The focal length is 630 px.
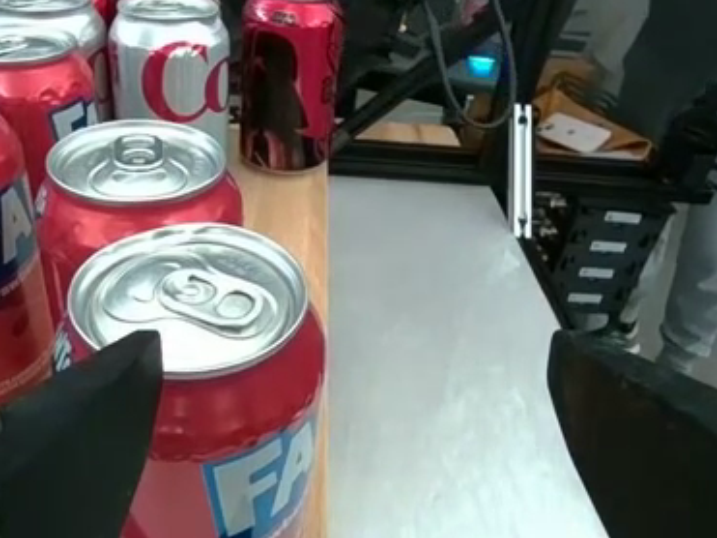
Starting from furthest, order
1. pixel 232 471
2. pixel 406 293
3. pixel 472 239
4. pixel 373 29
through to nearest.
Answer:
pixel 472 239, pixel 406 293, pixel 373 29, pixel 232 471

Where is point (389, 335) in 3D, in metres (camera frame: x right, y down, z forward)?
(0.025, 0.057, 0.549)

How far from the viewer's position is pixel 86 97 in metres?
0.266

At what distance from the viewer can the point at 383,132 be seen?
847 mm

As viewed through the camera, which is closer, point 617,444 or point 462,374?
point 617,444

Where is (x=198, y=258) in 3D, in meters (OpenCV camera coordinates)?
(-0.039, -0.003, 0.149)

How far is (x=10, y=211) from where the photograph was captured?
0.687ft

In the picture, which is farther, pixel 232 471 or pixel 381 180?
pixel 381 180

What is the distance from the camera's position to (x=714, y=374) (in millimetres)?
2017

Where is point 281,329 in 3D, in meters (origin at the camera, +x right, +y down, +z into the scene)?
(-0.017, 0.013, 0.135)

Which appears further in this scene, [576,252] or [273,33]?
[576,252]

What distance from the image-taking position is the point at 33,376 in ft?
0.833

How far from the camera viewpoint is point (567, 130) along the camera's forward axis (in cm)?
119.6

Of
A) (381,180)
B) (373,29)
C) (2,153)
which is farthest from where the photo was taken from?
(381,180)

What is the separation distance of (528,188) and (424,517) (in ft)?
1.400

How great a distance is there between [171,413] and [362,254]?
1.710 feet

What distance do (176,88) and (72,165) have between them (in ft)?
0.501

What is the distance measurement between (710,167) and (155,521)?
85.5cm

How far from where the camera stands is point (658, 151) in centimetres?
84.9

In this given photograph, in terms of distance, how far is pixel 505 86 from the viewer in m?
0.742

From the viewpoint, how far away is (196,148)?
7.69 inches

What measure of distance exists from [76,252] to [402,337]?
1.323 feet

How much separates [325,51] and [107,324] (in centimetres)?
30.1
